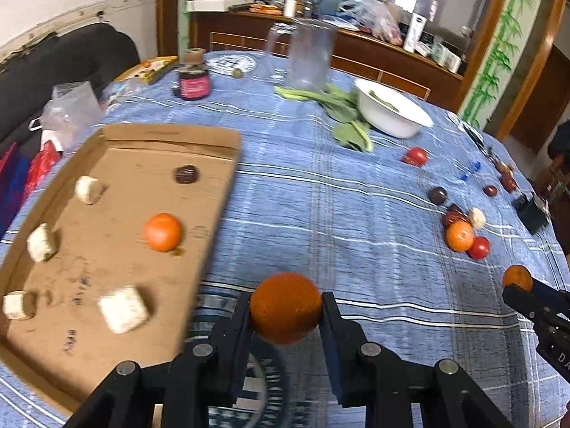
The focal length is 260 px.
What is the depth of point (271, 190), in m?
0.279
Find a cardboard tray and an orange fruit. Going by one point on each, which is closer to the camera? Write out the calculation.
Cardboard tray: pixel (103, 266), depth ≈ 19.0 cm
Orange fruit: pixel (286, 301), depth ≈ 9.9 cm
Depths: 9.9 < 19.0
Closer to the camera: orange fruit
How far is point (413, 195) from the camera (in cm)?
31.1
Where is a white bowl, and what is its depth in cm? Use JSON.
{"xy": [402, 125], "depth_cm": 36.1}
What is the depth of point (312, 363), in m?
0.177
